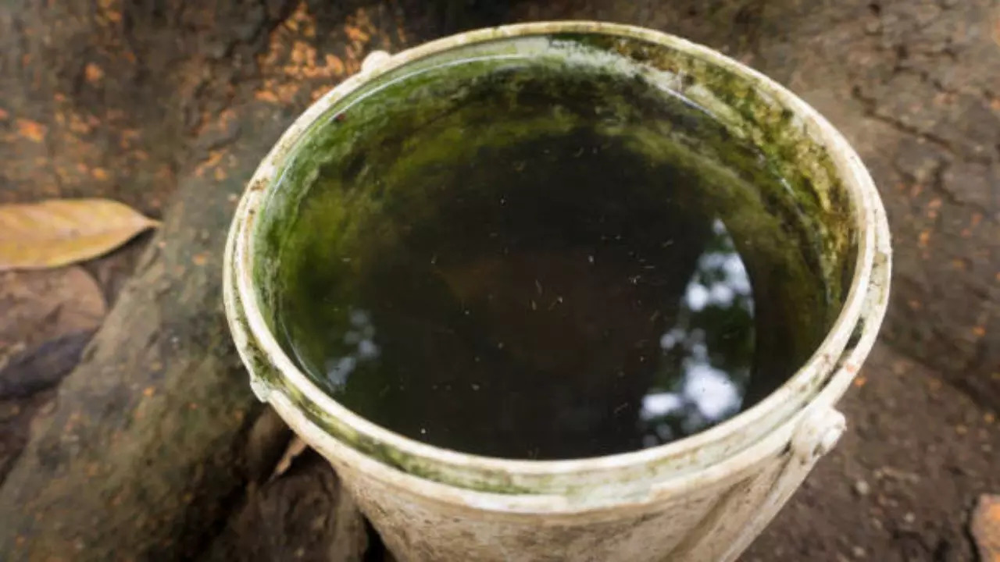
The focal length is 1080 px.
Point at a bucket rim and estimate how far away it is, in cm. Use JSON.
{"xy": [599, 466], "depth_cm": 45.6}
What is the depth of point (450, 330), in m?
0.598
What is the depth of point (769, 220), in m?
0.619
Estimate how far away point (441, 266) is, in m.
0.628
